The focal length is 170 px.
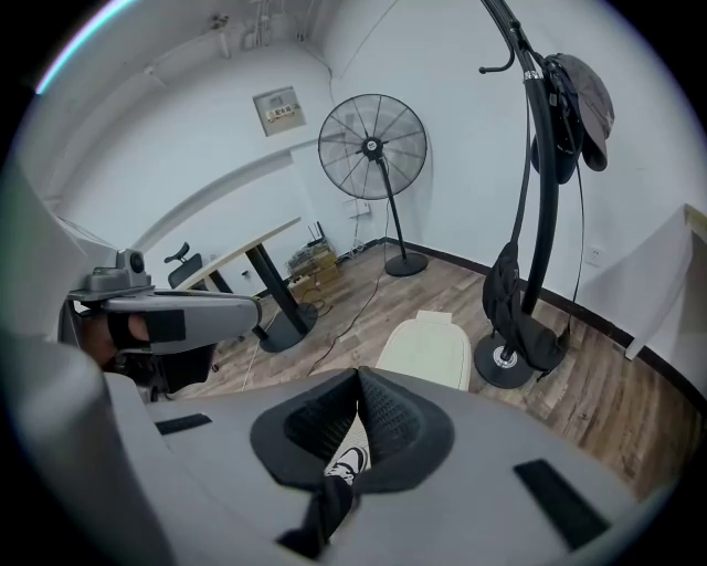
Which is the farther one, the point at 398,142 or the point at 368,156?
the point at 368,156

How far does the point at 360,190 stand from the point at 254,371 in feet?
5.404

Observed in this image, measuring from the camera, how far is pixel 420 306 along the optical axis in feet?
3.595

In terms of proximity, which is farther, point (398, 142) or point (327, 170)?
point (327, 170)

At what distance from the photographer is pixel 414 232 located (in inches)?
66.65

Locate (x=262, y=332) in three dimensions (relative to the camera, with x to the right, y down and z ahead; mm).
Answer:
(-823, 422, 1317)

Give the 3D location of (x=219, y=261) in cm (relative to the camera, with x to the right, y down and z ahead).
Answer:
(-59.6, -9.7, 60.3)

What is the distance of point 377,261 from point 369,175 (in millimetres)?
948

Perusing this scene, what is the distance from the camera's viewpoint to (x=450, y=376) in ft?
1.034

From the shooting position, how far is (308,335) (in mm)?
1228

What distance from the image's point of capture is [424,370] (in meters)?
0.348

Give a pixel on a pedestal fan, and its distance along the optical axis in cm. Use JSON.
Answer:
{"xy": [376, 145], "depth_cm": 103.2}

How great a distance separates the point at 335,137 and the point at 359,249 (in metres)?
1.447

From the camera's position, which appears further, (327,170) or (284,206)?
(284,206)

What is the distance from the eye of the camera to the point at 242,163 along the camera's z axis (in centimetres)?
136.3

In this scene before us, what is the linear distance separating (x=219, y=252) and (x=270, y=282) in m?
1.336

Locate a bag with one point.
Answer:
(517, 297)

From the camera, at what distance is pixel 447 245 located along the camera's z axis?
1.357 m

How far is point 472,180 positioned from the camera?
2.833ft
